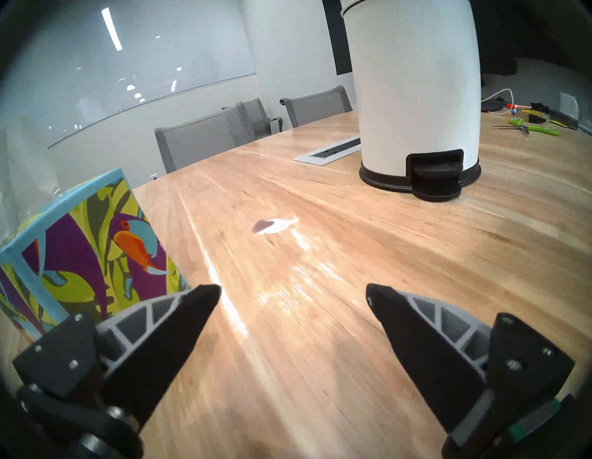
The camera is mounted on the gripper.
Query: How far away from the viewer does point 283,284 sit?
Result: Around 19.8 centimeters.
Query: How far is point 360,115 to point 426,389?
Result: Roughly 32.8 centimeters in a straight line.
Query: I'd like the distance from the camera to point 167,61.
Result: Point 167,61 sits about 193.4 centimeters away.
Query: camera to point 80,170 distance pls
Result: Around 185.7 centimeters.
Query: Point 355,122 is how far from the camera?
Result: The depth is 82.2 centimeters.
